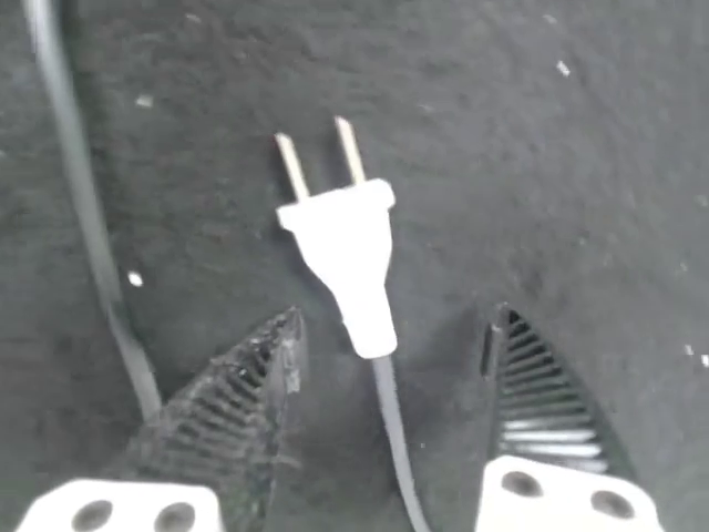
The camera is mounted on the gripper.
What's the distance to the black table cloth at (576, 133) from the camera position?
Approx. 4.6 inches

What's the z-distance of the white two-prong plug at (338, 237) from the camera?
Approx. 4.5 inches

What's the camera's distance to the surface at (369, 121)?
Approx. 4.3 inches

